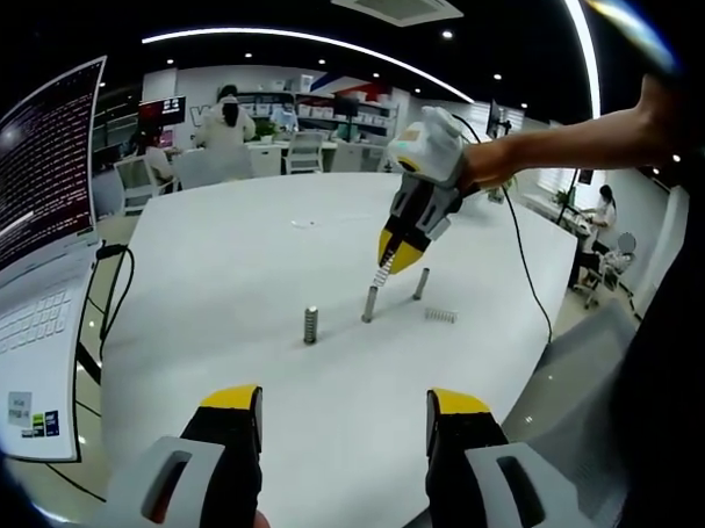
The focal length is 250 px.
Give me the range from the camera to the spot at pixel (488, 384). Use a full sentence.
The camera is separated from the spot at pixel (488, 384) by 0.27 m.

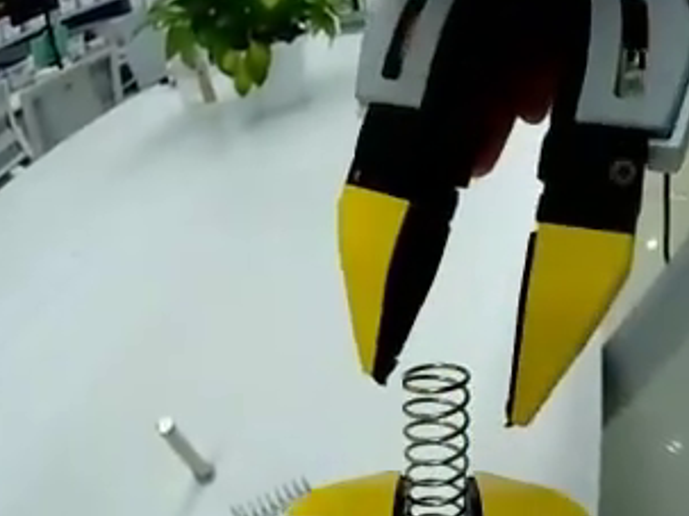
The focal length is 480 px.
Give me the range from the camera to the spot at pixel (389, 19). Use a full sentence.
The camera is separated from the spot at pixel (389, 19) by 0.12 m.

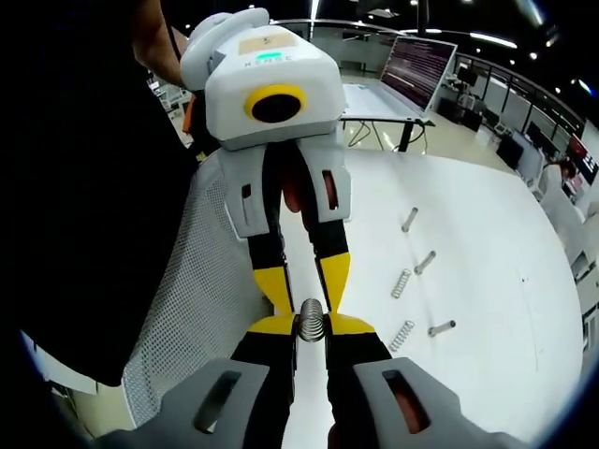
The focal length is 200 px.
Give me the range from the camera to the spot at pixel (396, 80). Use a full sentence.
The camera is separated from the spot at pixel (396, 80) by 0.47 m.

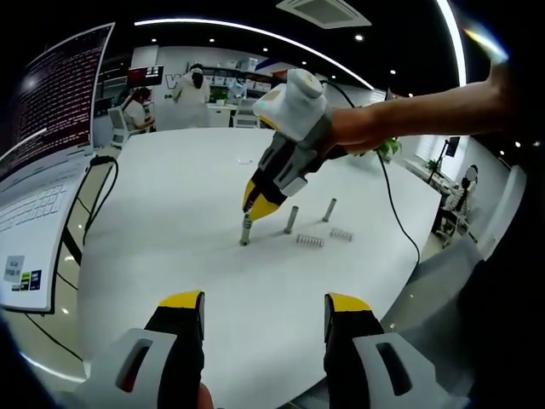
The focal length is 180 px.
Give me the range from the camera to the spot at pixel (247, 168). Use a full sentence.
The camera is separated from the spot at pixel (247, 168) by 0.56 m.

